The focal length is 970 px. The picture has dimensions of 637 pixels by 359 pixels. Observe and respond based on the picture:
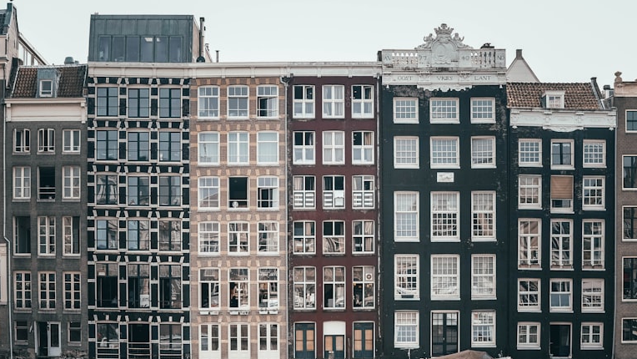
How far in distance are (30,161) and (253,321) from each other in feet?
59.3

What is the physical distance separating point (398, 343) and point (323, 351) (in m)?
4.87

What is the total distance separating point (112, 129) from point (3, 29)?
9929 millimetres

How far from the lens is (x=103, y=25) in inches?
2631

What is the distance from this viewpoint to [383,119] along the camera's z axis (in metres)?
63.9

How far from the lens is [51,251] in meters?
64.1

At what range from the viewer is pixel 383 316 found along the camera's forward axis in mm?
63357

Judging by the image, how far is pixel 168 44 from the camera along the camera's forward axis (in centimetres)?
6605

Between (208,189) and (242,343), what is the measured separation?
10.3m

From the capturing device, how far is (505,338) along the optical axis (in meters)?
63.3

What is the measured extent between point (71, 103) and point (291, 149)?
14.7 meters

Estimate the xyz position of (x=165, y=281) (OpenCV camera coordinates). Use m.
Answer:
(-10.05, 6.71, 63.75)

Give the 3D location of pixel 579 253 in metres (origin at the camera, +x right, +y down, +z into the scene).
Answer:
(17.29, 4.88, 63.79)

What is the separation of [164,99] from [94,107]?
4603 mm

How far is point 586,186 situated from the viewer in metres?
64.0

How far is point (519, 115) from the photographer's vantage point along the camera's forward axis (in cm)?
6382

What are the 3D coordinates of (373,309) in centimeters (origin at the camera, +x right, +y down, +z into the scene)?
(359, 852, 6350)

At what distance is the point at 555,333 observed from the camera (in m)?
63.7
